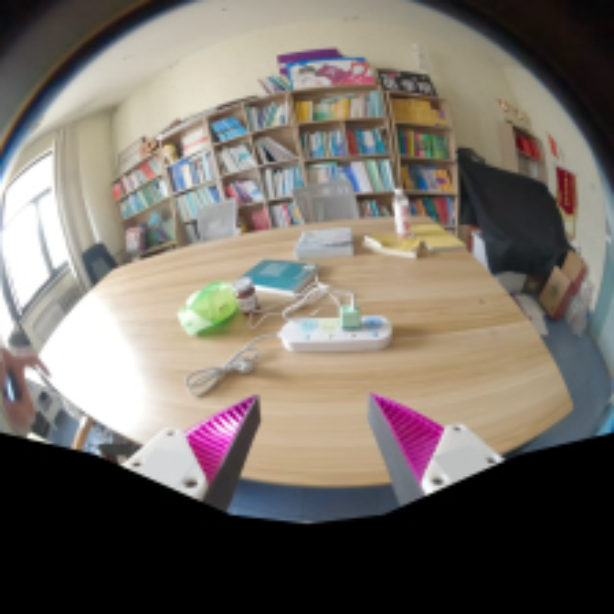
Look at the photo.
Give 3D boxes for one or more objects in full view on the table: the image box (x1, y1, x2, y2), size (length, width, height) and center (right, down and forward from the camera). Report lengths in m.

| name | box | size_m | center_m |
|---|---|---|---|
| white power strip | [280, 315, 392, 351] | [0.224, 0.071, 0.034] | [0.061, 0.061, 0.498] |

